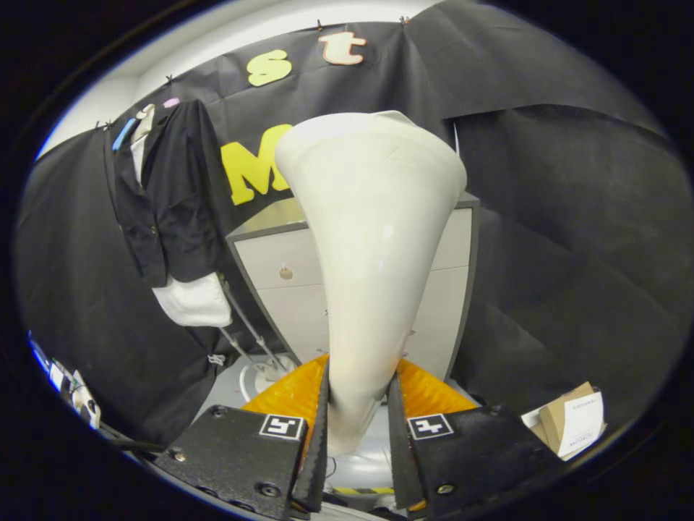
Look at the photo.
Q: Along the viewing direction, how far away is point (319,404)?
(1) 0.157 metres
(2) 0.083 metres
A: 2
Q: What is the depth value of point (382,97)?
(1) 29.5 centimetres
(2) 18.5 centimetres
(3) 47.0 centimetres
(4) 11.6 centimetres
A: 3
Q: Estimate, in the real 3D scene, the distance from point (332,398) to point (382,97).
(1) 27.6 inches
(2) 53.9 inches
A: 1
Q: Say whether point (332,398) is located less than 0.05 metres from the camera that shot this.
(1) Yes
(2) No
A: 2
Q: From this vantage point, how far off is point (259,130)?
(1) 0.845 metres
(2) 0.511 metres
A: 2
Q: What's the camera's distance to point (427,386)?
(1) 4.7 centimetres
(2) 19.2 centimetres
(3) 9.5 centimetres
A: 3
